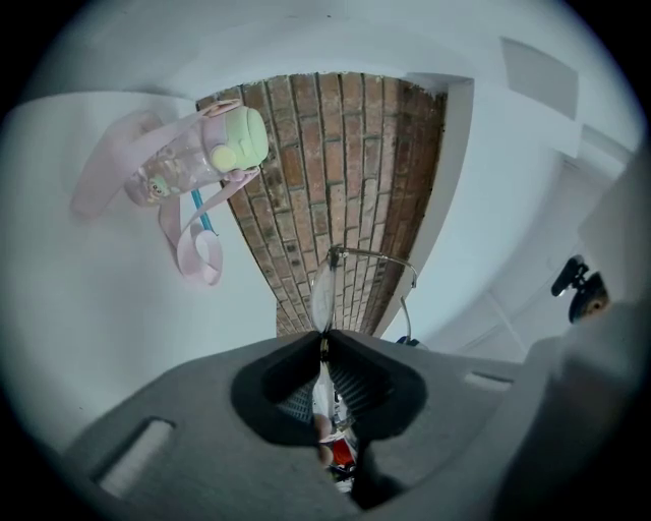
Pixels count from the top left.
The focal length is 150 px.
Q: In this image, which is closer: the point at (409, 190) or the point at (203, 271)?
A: the point at (203, 271)
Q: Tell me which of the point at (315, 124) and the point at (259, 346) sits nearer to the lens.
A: the point at (259, 346)
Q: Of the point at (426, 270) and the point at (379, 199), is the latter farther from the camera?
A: no
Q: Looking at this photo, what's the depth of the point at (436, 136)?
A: 14.7 in
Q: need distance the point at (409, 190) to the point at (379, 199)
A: 5.0 in
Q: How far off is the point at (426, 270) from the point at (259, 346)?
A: 29.1 in
